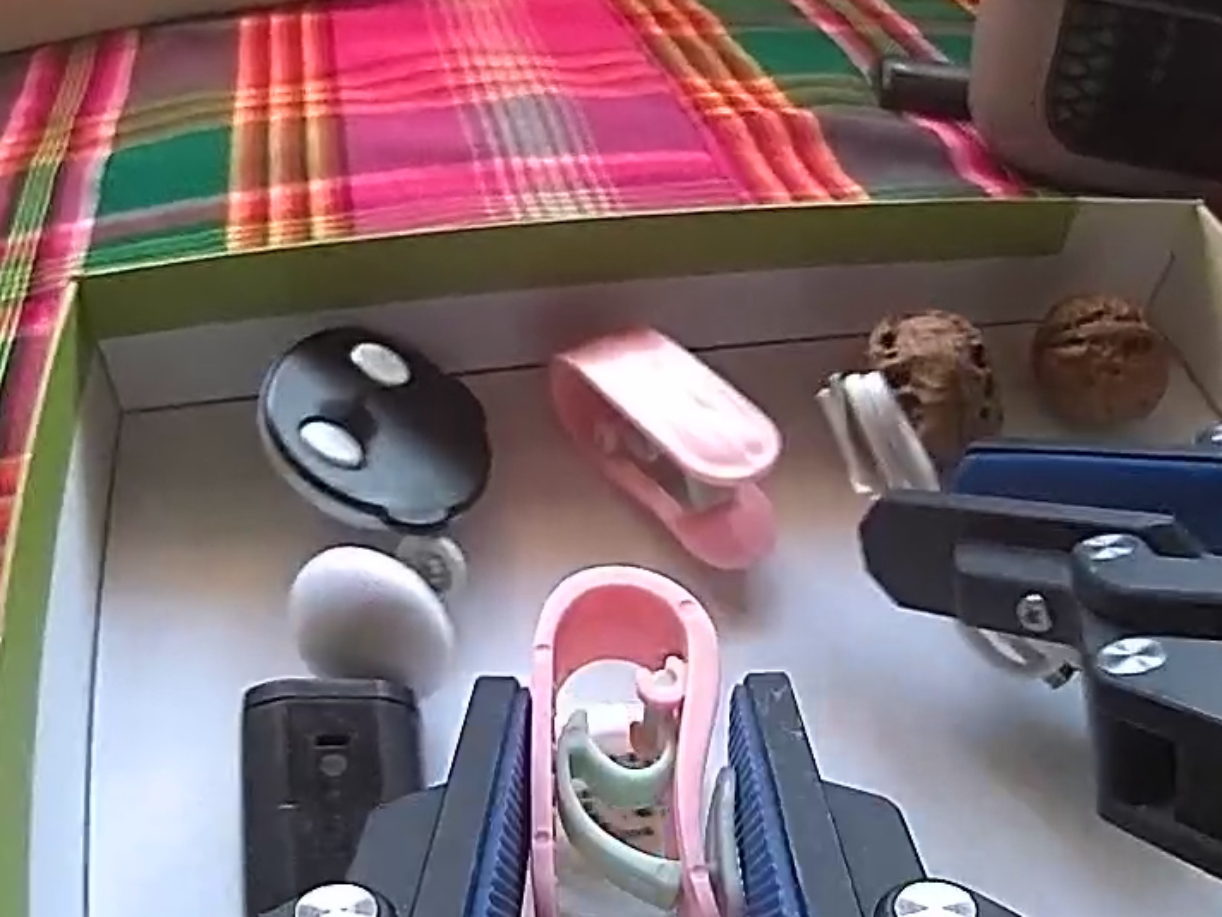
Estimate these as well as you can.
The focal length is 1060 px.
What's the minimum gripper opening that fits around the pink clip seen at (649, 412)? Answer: 0.026 meters
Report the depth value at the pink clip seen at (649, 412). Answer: 0.168 meters
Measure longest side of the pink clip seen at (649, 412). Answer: 0.045 meters
